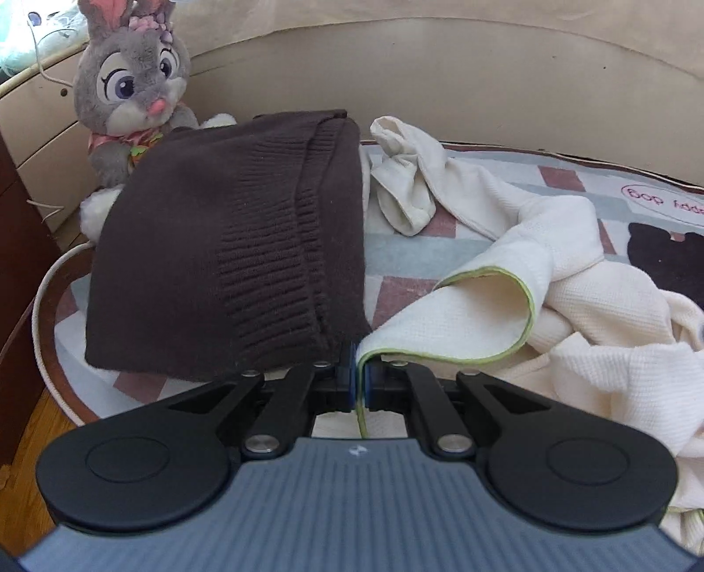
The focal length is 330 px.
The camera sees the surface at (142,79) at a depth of 328 millimeters.
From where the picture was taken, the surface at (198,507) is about 42 millimeters away.
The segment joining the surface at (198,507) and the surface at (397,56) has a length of 576 millimeters.
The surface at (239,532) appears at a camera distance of 38 millimeters.
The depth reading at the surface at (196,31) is 427 millimeters.
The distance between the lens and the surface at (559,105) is 413 millimeters.
